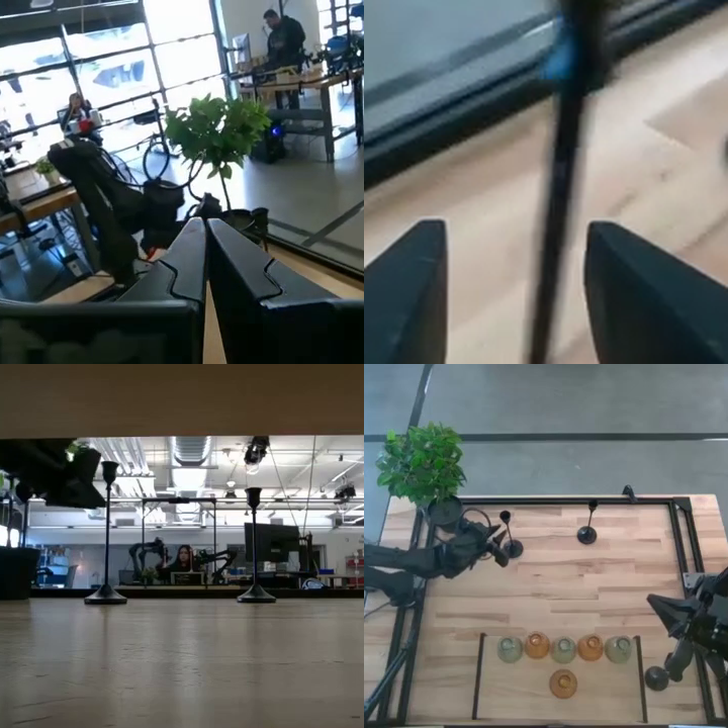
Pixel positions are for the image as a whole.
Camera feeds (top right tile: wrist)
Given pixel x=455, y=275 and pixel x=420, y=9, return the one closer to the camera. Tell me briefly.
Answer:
The nearer one is pixel x=455, y=275.
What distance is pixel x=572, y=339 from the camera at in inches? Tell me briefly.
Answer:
Its depth is about 11.7 inches.
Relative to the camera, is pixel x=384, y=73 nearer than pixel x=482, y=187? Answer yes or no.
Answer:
no
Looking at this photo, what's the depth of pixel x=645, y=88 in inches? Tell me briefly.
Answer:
The camera is 17.4 inches from pixel x=645, y=88.
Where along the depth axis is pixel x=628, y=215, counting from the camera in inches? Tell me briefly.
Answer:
The camera is 14.0 inches from pixel x=628, y=215.
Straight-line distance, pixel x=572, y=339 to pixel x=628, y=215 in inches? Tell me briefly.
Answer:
Around 3.2 inches, point to point.
